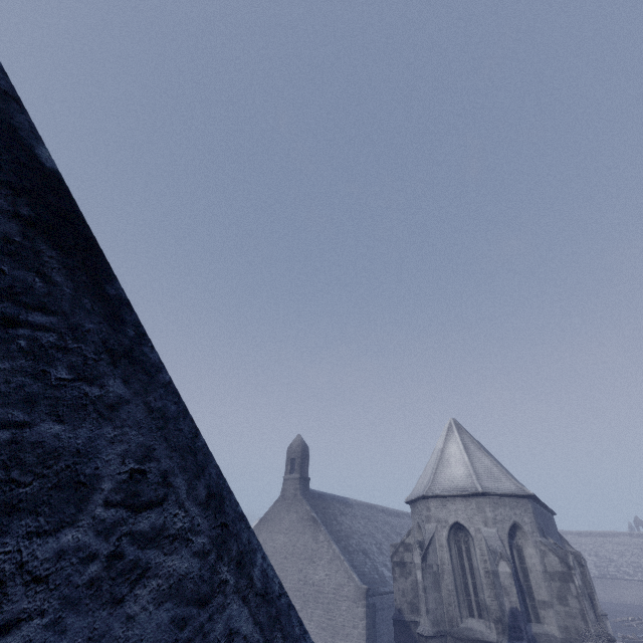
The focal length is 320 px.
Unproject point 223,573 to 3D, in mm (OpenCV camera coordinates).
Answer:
(-531, 1363, 1741)

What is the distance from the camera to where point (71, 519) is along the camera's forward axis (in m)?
1.34

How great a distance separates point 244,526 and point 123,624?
0.74 metres

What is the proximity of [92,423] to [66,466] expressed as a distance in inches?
7.6

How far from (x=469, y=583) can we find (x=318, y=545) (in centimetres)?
1083

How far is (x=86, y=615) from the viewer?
128cm

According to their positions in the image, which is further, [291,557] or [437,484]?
[291,557]

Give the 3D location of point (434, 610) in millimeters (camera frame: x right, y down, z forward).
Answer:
(4944, 12634, 14062)

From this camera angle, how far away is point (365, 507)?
3288 centimetres

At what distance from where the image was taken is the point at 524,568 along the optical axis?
14641 millimetres

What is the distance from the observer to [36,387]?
4.59 ft

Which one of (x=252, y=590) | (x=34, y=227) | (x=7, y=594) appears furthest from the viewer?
(x=252, y=590)

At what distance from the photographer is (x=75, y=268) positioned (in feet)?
5.53

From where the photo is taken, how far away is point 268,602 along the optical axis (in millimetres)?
1907

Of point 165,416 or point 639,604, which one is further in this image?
point 639,604

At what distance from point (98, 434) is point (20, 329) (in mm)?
582

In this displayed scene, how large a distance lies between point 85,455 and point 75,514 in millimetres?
233

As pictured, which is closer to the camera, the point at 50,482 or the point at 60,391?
the point at 50,482

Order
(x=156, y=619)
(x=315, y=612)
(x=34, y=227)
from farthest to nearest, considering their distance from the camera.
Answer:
1. (x=315, y=612)
2. (x=34, y=227)
3. (x=156, y=619)

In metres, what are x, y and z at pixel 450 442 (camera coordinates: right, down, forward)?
(7.68, 7.20, 19.12)

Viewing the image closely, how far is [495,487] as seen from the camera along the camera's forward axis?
52.5 ft

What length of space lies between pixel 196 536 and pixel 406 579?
20.4 meters

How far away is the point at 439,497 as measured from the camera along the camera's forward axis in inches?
647
